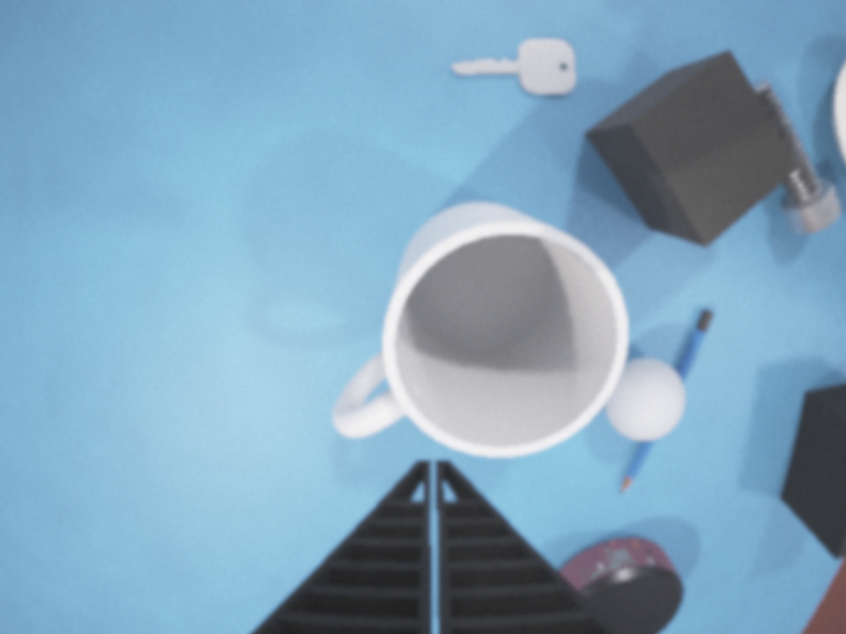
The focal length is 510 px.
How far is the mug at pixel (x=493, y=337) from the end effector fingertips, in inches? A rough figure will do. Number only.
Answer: 5
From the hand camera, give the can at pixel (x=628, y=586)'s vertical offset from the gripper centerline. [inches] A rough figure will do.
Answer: 6 down
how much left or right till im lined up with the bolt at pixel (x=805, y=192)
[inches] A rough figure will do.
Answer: 7 right
